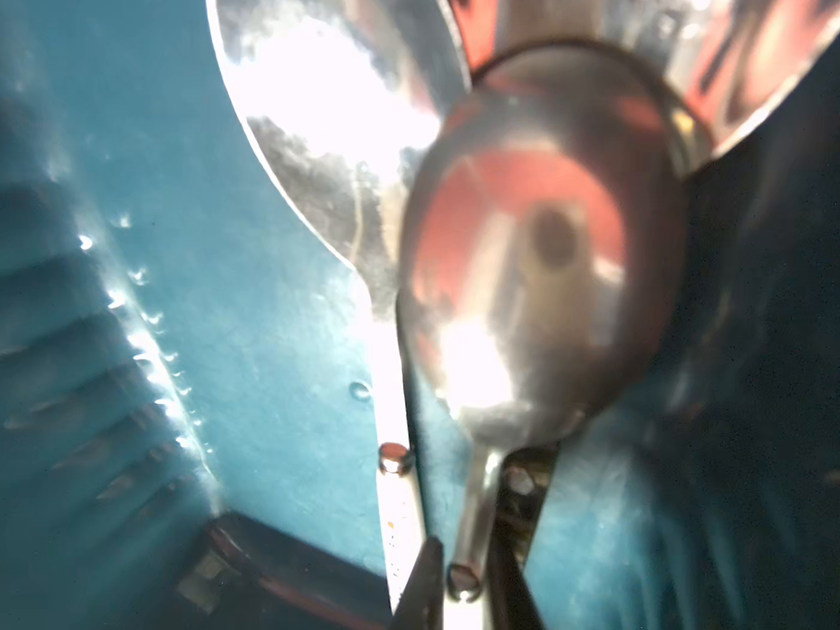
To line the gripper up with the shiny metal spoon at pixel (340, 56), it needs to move 1.7 cm to the left.
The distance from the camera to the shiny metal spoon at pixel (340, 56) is 5.2 cm.
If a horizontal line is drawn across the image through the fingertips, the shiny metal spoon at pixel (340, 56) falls above it.
